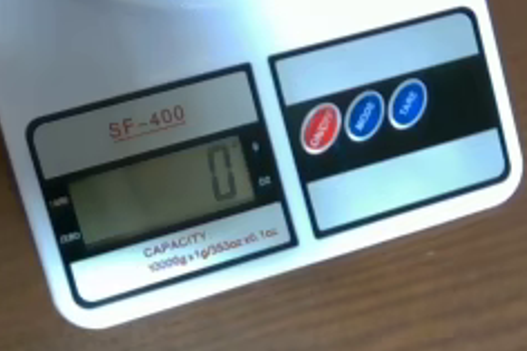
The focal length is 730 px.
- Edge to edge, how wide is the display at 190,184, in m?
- Something like 0.019 meters.
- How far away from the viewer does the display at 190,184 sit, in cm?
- About 21.0 centimeters.
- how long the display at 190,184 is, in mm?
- I make the display at 190,184 about 50 millimeters.
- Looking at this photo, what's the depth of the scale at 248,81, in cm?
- It's about 21.1 centimeters away.
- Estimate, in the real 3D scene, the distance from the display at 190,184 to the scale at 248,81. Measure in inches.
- My estimate is 1.4 inches.
